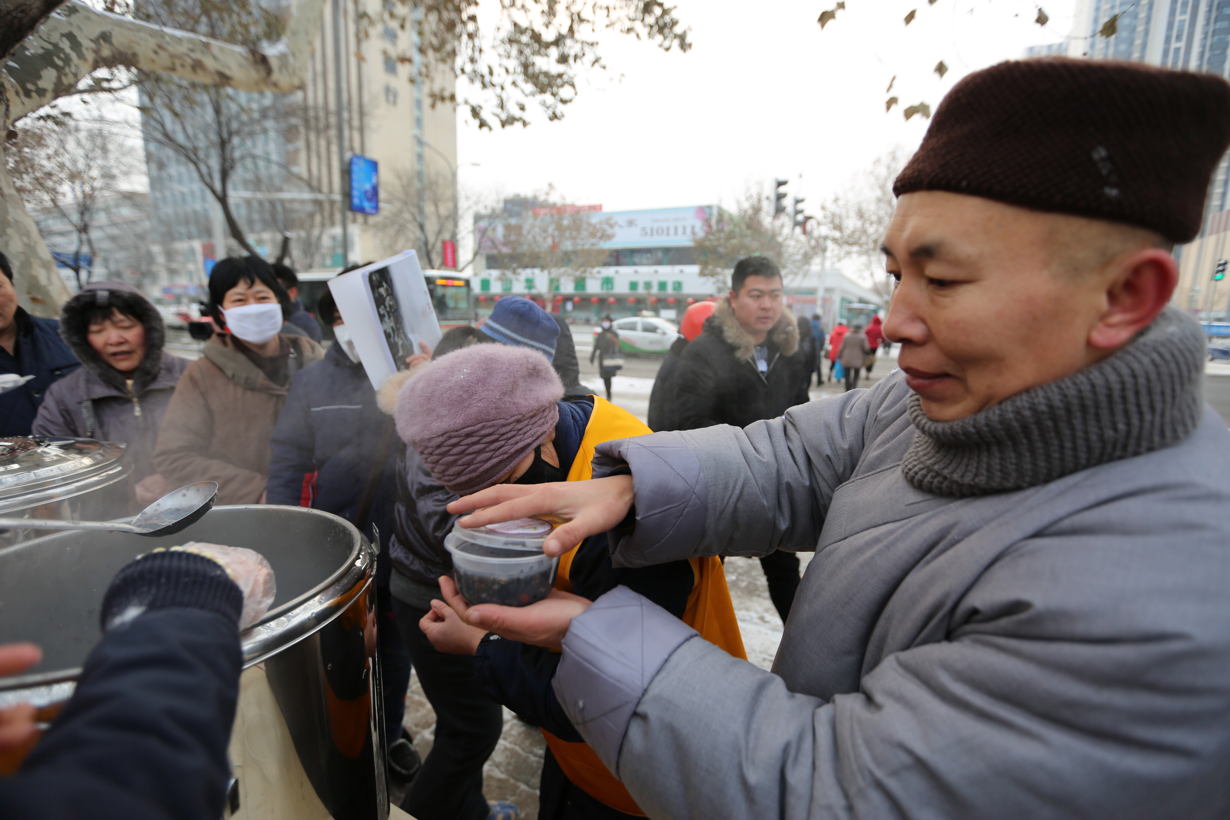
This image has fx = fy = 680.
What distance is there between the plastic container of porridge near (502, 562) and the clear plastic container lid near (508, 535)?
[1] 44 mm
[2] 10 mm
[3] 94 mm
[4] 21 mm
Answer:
[1]
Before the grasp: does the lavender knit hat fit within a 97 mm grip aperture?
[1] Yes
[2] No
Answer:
[2]
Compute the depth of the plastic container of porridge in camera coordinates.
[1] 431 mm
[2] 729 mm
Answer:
[2]
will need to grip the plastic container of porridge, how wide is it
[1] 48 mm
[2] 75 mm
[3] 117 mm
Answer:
[3]
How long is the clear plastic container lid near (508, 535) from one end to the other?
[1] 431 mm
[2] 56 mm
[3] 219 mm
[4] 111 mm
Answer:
[4]
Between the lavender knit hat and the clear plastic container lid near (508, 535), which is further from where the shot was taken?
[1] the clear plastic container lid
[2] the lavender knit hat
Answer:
[2]
